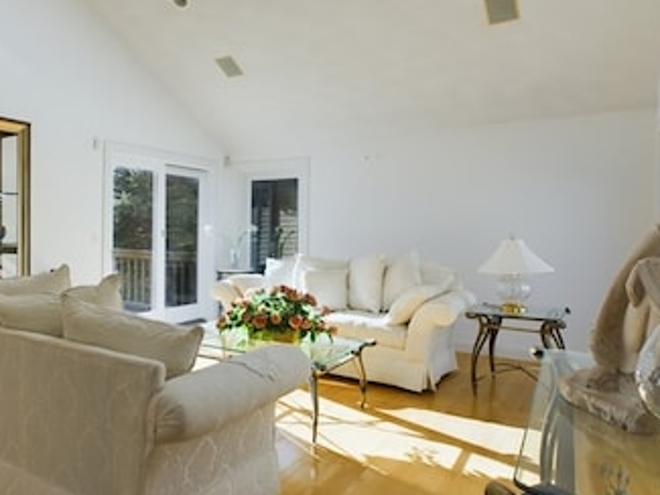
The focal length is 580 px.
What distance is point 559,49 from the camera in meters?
4.51

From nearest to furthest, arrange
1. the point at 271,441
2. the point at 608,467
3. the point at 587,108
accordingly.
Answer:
the point at 608,467 → the point at 271,441 → the point at 587,108

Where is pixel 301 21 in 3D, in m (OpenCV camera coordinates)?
(-0.24, -1.79, 4.48)

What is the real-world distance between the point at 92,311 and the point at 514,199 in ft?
14.1

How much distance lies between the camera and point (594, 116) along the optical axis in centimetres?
529

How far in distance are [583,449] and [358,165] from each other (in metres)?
4.89

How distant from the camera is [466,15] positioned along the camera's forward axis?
13.9 feet

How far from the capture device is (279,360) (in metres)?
2.41

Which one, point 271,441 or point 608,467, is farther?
point 271,441

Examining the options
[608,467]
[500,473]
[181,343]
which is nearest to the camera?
[608,467]

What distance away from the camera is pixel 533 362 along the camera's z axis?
5.51 metres

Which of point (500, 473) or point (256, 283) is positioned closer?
point (500, 473)

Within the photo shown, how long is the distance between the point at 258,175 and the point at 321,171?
0.88 metres

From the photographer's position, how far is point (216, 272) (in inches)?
267

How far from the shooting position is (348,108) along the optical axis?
5636 mm

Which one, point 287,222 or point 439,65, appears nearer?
point 439,65

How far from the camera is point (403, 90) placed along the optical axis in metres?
5.23

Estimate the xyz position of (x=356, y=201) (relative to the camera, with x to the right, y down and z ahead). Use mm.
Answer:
(225, -498, 6206)

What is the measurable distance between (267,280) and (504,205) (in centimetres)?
224

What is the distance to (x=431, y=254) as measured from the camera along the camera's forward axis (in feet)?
19.4

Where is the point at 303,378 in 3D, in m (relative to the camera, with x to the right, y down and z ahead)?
(-0.13, 0.53, 2.49)

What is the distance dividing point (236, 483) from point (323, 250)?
4.15 m

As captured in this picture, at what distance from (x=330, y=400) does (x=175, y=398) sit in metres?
2.34
